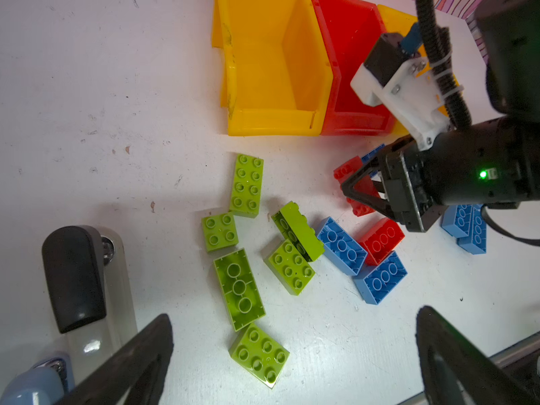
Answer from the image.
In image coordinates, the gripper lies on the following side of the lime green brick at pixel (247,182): right.
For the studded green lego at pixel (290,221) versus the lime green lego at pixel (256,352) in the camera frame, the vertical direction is up.
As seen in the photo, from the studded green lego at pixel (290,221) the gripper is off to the left.
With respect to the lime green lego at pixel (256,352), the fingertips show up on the right side of the frame.
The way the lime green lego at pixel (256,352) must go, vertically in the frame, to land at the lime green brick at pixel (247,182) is up.
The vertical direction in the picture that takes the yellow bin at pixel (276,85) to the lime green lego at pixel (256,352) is down.
